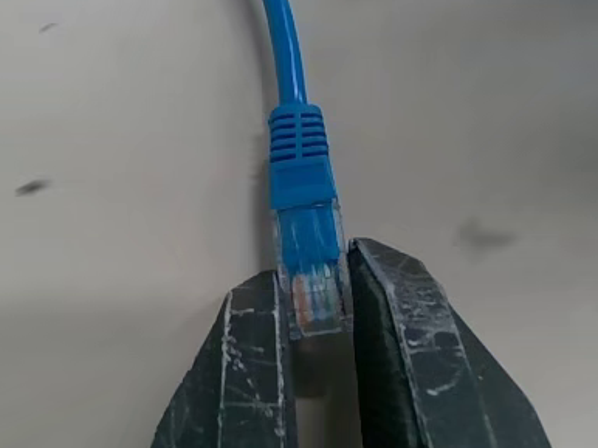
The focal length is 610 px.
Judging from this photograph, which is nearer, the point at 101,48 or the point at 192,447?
the point at 192,447

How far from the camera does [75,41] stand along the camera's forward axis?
0.134 m

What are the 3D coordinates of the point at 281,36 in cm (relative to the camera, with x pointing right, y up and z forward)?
(-0.4, 3.7, 12.2)

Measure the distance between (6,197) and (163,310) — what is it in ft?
0.134

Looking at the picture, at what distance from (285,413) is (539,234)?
0.215 ft

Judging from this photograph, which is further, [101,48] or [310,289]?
[101,48]

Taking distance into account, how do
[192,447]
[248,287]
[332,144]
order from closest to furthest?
[192,447], [248,287], [332,144]

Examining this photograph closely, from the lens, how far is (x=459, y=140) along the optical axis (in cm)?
11.8

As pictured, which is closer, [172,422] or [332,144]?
[172,422]

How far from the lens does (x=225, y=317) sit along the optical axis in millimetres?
77

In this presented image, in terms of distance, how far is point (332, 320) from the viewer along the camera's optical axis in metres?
0.094

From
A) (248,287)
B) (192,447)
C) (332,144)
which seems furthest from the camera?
(332,144)

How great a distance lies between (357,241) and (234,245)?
24 mm

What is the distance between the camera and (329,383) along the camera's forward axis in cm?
9.6

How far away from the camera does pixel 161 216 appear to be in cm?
11.2

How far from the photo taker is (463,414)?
0.207 ft

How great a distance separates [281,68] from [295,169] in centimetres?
2.7

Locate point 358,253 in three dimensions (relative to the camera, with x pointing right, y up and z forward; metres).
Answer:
(0.009, -0.005, 0.094)

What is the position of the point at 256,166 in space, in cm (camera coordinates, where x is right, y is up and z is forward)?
(-0.8, 1.1, 11.7)

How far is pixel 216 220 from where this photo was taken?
0.363 ft

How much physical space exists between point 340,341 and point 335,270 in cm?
1.3

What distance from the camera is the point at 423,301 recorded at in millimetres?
78
